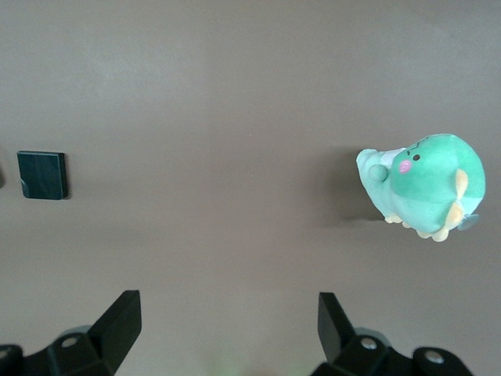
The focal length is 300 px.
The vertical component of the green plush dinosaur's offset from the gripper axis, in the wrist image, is 4.1cm up.
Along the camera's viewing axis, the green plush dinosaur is 35.6cm out.
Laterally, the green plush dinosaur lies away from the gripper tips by 21.9cm right.
